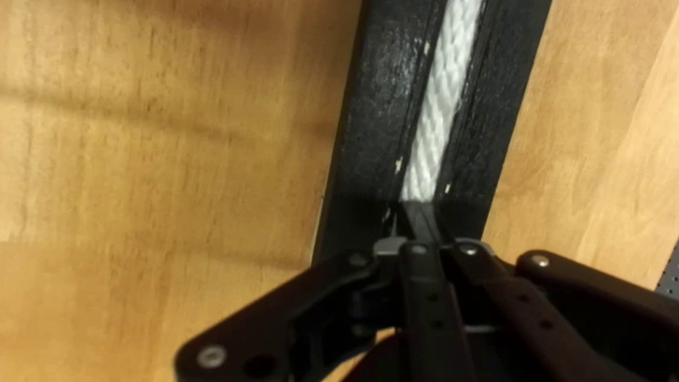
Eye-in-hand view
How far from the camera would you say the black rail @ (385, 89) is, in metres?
0.153 m

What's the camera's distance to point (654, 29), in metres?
0.231 m

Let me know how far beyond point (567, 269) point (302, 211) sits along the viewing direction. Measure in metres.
0.107 m

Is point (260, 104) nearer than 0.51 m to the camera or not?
yes

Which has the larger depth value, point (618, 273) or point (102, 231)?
point (618, 273)

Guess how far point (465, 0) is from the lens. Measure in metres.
0.150 m

